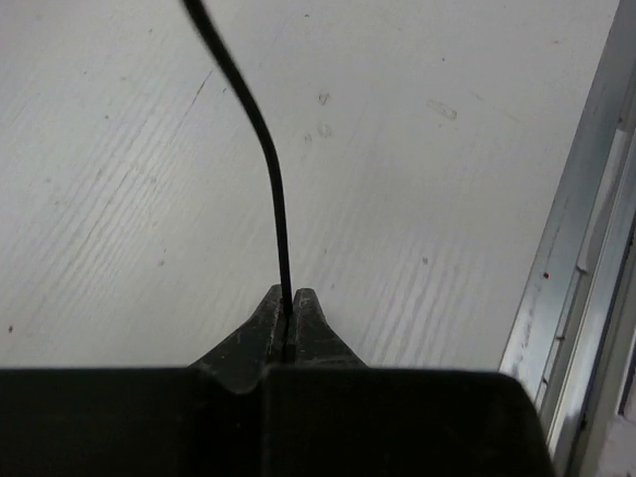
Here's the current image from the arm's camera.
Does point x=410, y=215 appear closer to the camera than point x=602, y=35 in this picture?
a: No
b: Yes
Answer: b: Yes
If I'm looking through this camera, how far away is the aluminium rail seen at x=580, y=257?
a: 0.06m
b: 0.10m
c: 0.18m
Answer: c: 0.18m
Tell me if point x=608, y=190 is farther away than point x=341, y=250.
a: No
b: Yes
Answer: b: Yes
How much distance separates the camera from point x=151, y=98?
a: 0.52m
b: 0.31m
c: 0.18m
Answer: c: 0.18m
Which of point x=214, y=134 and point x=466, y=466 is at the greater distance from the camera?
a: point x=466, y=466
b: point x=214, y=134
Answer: b: point x=214, y=134
